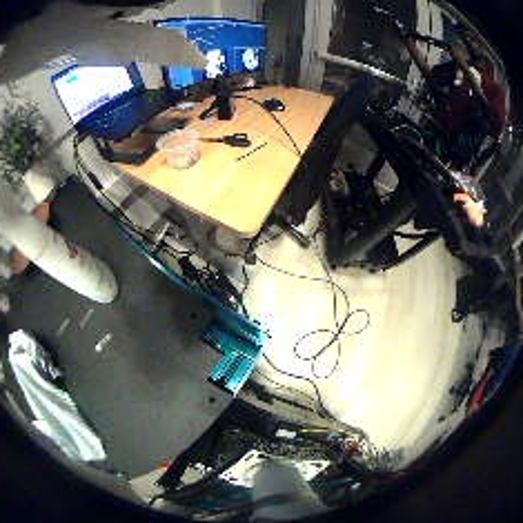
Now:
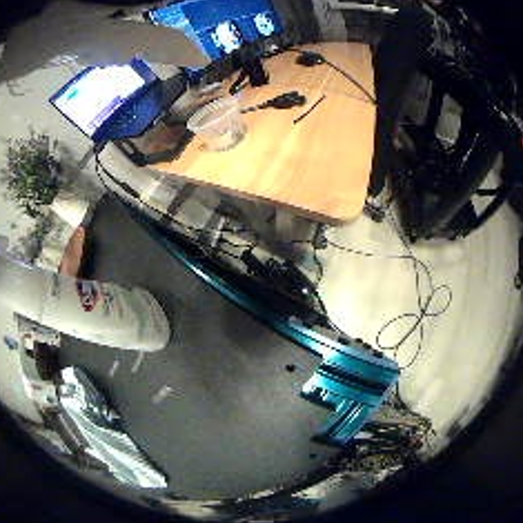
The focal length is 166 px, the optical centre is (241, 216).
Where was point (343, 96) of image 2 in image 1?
[281, 146]
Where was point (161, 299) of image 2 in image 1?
[113, 268]
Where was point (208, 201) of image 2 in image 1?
[157, 204]
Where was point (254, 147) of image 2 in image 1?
[201, 172]
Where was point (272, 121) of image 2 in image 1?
[220, 155]
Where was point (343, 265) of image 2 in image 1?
[268, 280]
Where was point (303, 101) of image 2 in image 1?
[249, 144]
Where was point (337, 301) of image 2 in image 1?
[259, 311]
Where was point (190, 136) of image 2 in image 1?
[155, 150]
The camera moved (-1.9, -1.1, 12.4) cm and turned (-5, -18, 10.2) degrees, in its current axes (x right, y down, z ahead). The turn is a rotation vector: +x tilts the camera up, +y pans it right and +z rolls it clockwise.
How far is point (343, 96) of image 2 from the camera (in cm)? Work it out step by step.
In image 1: (281, 146)
Lens distortion: too large to triangulate
Depth ≈ 30.3 cm
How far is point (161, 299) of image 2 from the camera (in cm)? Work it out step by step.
In image 1: (113, 268)
Lens distortion: too large to triangulate
Depth ≈ 21.5 cm
